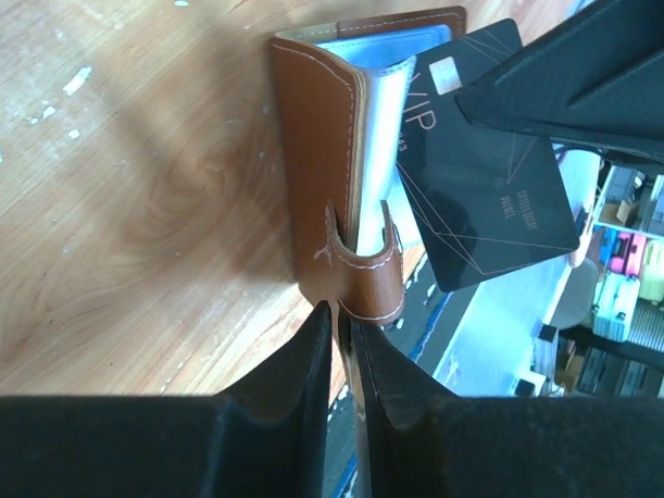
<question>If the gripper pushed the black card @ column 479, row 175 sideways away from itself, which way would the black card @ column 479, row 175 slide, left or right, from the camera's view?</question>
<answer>right</answer>
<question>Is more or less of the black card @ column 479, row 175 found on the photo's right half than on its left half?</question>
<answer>more</answer>
